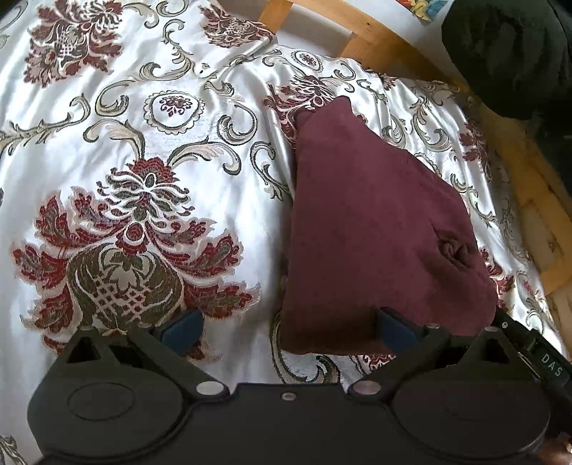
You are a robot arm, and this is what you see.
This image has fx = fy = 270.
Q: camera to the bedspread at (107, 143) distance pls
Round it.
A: 19 centimetres, roughly.
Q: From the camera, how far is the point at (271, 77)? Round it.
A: The point at (271, 77) sits about 33 centimetres away.
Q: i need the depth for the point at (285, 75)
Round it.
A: 34 centimetres, roughly.
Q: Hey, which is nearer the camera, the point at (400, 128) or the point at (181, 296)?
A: Looks like the point at (181, 296).
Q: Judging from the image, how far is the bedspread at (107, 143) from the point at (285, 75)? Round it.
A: 27 centimetres or so.
